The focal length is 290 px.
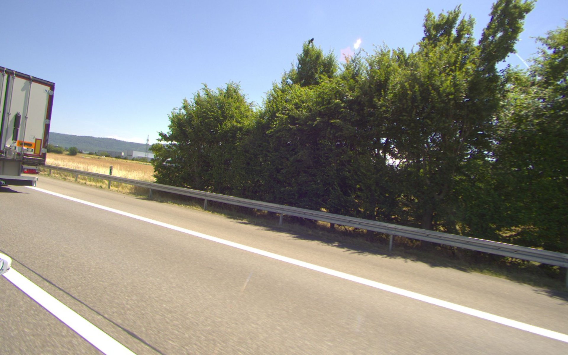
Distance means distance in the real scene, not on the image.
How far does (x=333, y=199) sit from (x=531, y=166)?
6514 millimetres

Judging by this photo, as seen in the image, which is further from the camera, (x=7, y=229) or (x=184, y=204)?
(x=184, y=204)

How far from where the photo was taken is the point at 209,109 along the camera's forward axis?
1551cm

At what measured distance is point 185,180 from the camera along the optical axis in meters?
16.8

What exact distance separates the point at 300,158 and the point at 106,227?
24.0 feet

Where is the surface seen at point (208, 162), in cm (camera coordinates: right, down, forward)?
(-443, -125, 1682)

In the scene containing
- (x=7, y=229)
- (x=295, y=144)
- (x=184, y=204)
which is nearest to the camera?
(x=7, y=229)

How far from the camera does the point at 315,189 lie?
38.3 feet

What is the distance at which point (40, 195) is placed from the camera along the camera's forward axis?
1088 cm

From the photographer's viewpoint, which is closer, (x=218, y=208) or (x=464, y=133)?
(x=464, y=133)

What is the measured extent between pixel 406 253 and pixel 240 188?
825cm

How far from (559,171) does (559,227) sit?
1.59m

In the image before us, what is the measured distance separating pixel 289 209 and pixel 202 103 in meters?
8.42

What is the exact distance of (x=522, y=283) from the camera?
667cm

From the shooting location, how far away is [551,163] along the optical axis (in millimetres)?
8480

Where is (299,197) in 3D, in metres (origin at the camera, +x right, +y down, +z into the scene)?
(0.66, 0.53, 13.25)

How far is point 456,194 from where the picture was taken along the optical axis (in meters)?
9.71

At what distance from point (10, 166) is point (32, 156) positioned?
2.14 ft

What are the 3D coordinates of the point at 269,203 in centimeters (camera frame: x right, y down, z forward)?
(-62, 66, 1110)

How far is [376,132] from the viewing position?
34.2 feet

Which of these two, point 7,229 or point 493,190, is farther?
point 493,190

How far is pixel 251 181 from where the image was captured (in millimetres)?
13825

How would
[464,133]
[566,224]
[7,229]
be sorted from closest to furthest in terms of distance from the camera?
[7,229] → [566,224] → [464,133]
